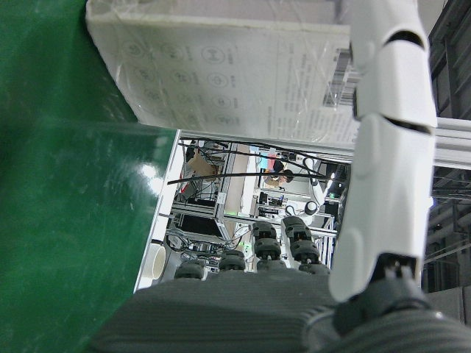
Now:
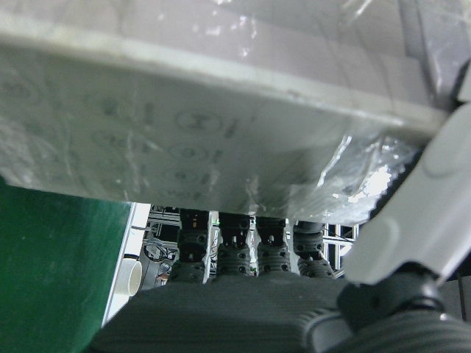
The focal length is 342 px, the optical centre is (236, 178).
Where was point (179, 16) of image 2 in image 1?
out of view
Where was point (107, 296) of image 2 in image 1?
[140, 266]
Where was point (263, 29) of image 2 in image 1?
out of view
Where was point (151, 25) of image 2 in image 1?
out of view
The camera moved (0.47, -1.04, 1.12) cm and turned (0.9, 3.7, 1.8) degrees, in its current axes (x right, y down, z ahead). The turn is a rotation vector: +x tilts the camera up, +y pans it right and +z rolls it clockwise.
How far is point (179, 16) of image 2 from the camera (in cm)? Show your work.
In image 1: out of view, so can't triangulate
Estimated depth ~ 6.9 cm
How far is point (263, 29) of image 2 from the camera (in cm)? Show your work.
In image 1: out of view, so can't triangulate
Estimated depth ~ 7.2 cm
